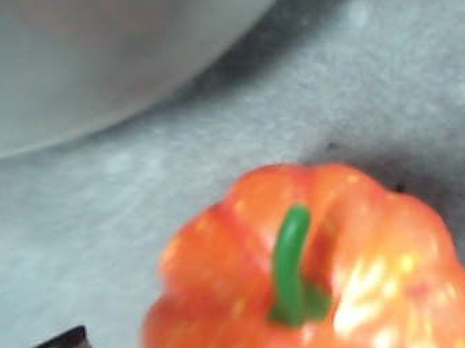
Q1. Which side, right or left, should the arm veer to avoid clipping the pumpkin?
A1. left

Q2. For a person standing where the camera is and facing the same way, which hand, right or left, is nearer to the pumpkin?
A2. right

